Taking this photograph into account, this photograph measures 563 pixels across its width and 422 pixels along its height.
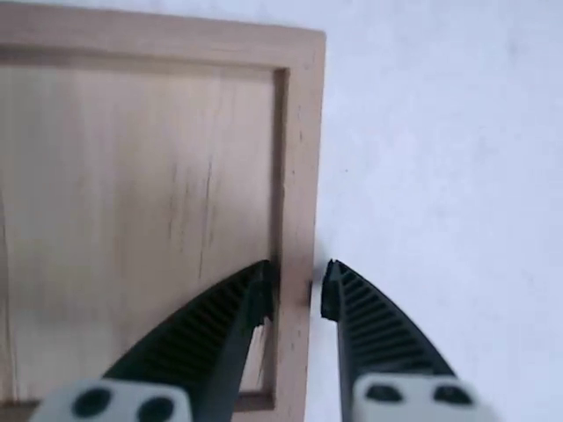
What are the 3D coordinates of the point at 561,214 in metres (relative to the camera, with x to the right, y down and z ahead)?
(0.113, 0.004, 0.159)

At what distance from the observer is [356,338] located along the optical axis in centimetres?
9.5

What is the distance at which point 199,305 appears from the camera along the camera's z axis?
0.351ft

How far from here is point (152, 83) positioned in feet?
0.42

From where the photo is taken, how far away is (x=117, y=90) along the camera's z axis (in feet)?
0.42

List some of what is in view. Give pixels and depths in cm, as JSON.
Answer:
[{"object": "wooden tray", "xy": [142, 202], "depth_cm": 13.4}]

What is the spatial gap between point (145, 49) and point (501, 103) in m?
0.12

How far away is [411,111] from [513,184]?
51mm

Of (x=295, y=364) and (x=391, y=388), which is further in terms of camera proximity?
(x=295, y=364)

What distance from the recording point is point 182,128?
0.435 ft

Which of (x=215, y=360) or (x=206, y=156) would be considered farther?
(x=206, y=156)

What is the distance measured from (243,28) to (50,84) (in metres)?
0.06

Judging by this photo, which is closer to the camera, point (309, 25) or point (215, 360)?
point (215, 360)

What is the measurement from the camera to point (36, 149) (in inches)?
5.02

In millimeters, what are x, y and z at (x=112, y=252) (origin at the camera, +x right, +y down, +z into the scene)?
(-56, 16, 136)

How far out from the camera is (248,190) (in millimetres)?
139

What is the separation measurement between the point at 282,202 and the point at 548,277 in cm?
11.7

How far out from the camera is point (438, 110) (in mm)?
140
